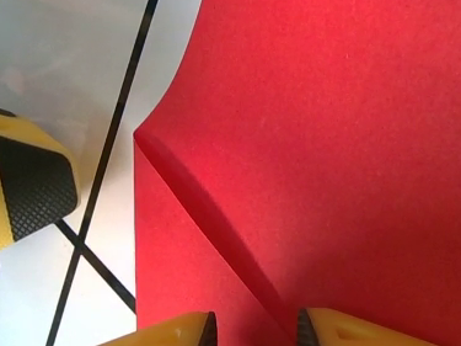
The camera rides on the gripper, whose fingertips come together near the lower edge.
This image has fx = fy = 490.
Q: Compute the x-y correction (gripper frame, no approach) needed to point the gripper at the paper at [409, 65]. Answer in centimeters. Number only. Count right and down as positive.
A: 2.5, -5.0
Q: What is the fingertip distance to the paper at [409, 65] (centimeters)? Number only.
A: 5.7
